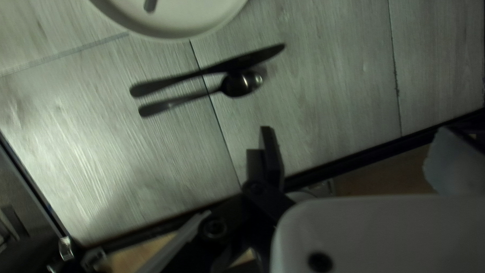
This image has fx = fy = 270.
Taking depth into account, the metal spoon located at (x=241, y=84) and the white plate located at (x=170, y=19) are 13 cm apart.
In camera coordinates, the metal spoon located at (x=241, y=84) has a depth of 40 cm.
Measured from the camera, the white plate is 37 cm away.
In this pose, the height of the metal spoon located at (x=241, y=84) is 2 cm.
